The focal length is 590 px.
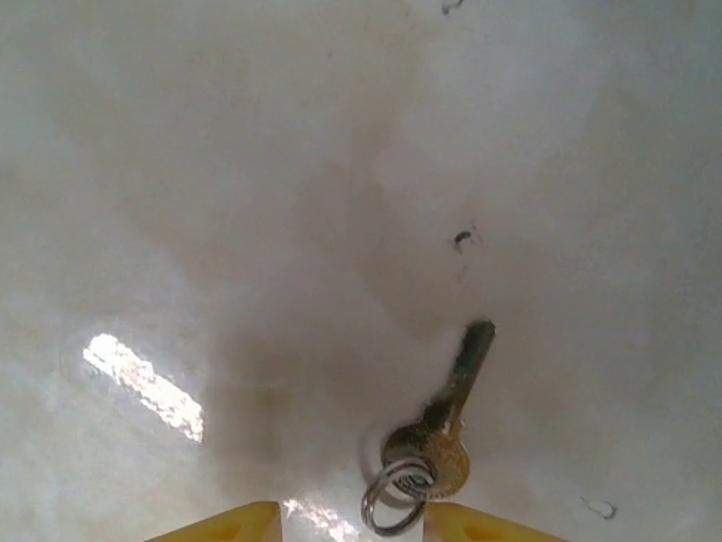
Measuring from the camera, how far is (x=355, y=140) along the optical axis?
0.318 feet

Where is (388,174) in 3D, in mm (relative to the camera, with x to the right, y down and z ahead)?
(4, -16, 98)

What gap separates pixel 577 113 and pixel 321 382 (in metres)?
0.062

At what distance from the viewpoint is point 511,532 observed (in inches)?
3.01

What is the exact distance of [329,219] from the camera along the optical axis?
0.324 feet

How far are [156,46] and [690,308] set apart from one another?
0.327ft

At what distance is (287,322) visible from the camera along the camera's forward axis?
101 millimetres

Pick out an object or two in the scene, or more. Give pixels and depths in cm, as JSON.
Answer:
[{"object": "key", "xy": [452, 416], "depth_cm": 10.4}, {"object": "desk", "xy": [98, 171], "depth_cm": 9.7}]

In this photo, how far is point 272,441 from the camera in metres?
0.104

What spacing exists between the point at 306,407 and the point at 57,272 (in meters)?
0.049

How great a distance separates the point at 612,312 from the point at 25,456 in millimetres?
109

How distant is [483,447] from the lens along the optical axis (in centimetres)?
10.5

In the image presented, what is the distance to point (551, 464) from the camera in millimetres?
106

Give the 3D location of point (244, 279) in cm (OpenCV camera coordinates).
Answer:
(-2.0, 0.2, 10.0)

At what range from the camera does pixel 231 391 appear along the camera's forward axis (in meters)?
0.103
